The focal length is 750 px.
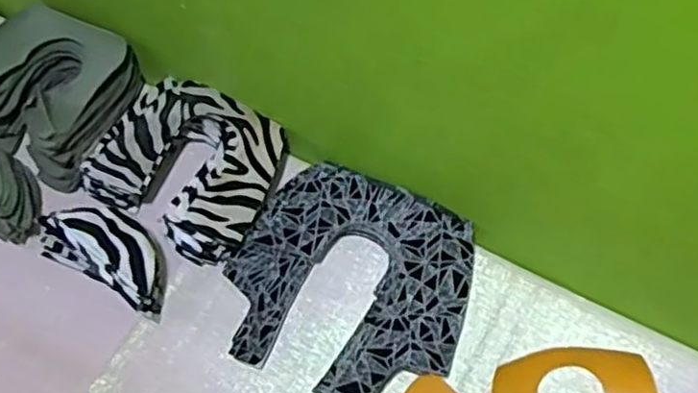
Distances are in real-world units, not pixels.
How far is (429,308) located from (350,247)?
0.099 meters

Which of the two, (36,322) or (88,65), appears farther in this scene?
(88,65)

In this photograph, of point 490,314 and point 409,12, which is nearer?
point 409,12

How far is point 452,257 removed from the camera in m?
0.628

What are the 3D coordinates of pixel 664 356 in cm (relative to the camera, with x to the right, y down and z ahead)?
(25.2, 12.8, 61.7)

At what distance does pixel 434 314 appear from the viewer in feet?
1.989

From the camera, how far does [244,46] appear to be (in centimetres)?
61.9

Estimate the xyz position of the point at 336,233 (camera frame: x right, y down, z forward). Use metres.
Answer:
(-0.011, 0.032, 0.650)

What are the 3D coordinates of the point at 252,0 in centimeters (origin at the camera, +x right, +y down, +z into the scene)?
(-7.3, -14.7, 55.6)

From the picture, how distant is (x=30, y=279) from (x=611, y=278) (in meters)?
0.495

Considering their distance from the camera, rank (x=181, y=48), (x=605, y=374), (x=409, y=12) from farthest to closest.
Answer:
(x=181, y=48), (x=605, y=374), (x=409, y=12)

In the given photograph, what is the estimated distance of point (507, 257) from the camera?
0.656m

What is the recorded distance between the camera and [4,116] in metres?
0.710

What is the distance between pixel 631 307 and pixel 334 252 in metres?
0.248

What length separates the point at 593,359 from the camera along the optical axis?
1.972 feet

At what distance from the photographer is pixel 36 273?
65.6 centimetres

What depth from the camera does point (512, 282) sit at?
2.123 feet

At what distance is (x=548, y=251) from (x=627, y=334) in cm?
9.1

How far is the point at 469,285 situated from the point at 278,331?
0.529 feet

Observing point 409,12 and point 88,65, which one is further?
point 88,65

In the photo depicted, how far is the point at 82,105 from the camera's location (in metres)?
0.677

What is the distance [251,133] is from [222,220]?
89 millimetres

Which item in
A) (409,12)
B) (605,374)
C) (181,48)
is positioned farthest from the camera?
(181,48)
